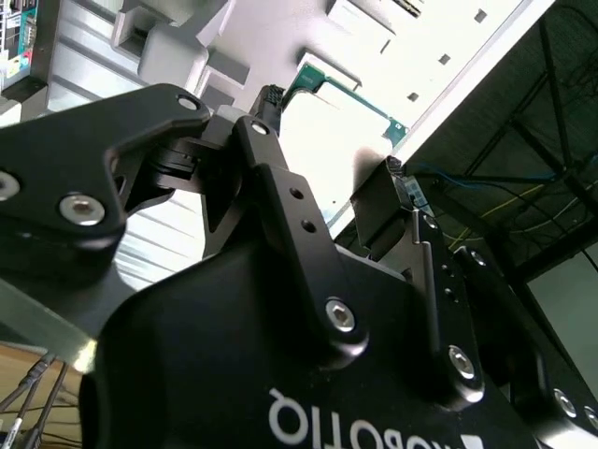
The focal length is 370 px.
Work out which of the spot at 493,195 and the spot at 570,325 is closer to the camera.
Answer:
the spot at 570,325
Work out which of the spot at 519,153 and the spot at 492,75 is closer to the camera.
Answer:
the spot at 492,75
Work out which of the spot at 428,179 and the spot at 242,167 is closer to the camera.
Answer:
the spot at 242,167
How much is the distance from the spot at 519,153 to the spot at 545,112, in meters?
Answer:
0.150 meters
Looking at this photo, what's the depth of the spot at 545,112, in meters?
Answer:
1.165 meters
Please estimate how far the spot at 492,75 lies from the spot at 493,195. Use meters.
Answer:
0.468 meters
